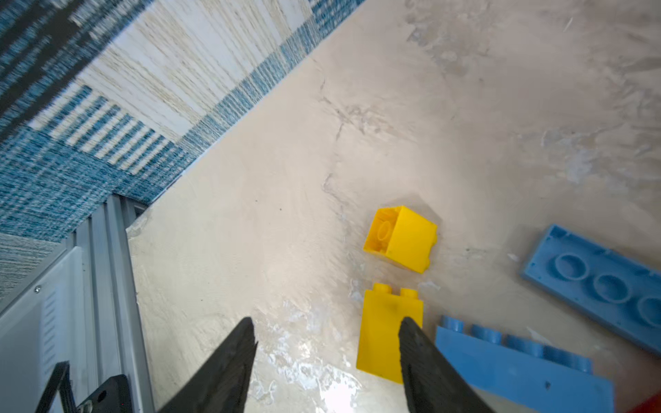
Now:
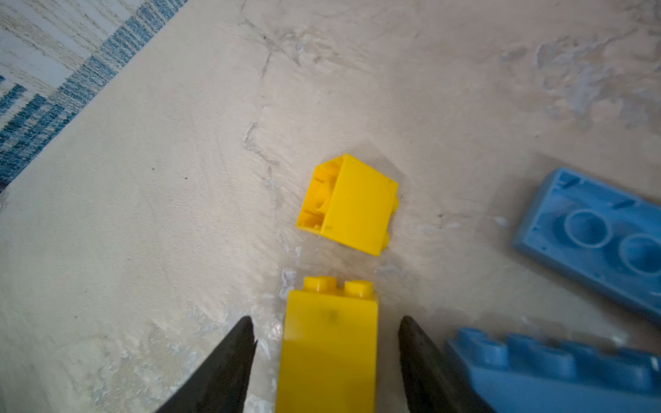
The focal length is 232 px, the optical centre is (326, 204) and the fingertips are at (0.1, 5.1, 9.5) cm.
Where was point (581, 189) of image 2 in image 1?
[568, 239]
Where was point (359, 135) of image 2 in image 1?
[408, 187]
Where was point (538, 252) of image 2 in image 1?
[535, 280]
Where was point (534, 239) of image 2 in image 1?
[532, 271]
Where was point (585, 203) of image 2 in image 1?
[570, 248]
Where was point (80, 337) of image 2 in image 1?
[204, 314]
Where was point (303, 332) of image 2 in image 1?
[375, 316]
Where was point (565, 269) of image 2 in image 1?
[553, 293]
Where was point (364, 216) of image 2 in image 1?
[413, 247]
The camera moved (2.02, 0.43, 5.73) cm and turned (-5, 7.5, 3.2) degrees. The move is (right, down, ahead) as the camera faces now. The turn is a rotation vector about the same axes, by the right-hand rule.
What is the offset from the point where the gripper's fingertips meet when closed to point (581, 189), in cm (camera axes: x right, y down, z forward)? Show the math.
In image 1: (568, 239)
Lens distortion: small
With the camera's turn undone = (568, 239) rotated by (5, -7.5, -3.2) degrees = (512, 205)
Shift in x = 512 - 581 = -69 px
Pixels from centre = 512 - 326 = 186 px
Depth = (focal length * move right - pixels from centre * move ahead) / shift = (232 * 2.02 - 186 * 5.73) / (-69) = (468.64 - 1065.78) / (-69) = -597.14 / (-69) = 8.7 cm
Right of the camera = (x - centre x) * depth / focal length = (581 - 326) * 8.7 / 232 = 9.6 cm
Down from the camera = (y - centre y) * depth / focal length = (189 - 204) * 8.7 / 232 = -0.6 cm
From the fingertips = (right, down, depth) - fingertips = (9.6, -0.6, 8.7) - (0.1, 5.1, 9.5) = (9.5, -5.7, -0.8) cm
Would closing now pinch that exact spot? no
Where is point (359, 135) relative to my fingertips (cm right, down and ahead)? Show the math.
In image 1: (408, 187)
Lens distortion: small, but non-square pixels can throw off triangulation
Depth by eye: about 12.7 cm
Right of the camera: about 1.8 cm
Down from the camera: about -3.6 cm
From the fingertips = (right, down, depth) - fingertips = (1.8, -3.6, 12.7) - (0.1, 5.1, 9.5) = (1.7, -8.7, 3.2) cm
Would closing now pinch that exact spot? no
